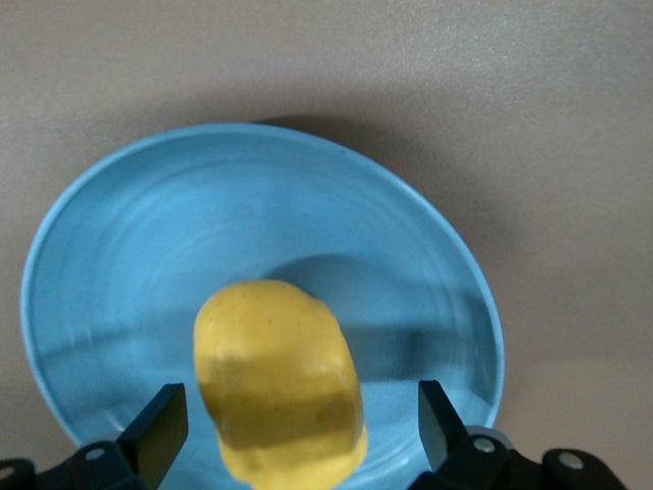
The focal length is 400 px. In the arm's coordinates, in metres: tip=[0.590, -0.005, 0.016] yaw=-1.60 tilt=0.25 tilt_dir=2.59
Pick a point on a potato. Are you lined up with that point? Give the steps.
Potato: at (278, 380)
Where the gripper would land: (303, 390)
Gap right in the picture ~ -0.003 m
Gap up in the picture ~ 0.024 m
Picture right, in the arm's axes = (cos(yaw), sin(yaw)) = (cos(-1.60), sin(-1.60)) = (-0.029, -1.000)
Picture up, in the arm's axes = (-sin(yaw), cos(yaw)) = (1.000, -0.029)
Move = gap right * picture right + gap up * picture up = -0.003 * (-0.029, -1.000) + 0.024 * (1.000, -0.029) = (0.024, 0.002) m
New position = tip + move = (0.590, -0.005) + (0.024, 0.002) = (0.614, -0.003) m
Distance to move = sqrt(0.024**2 + 0.002**2) = 0.024 m
Lined up (within 0.02 m)? 0.024 >= 0.02, so no
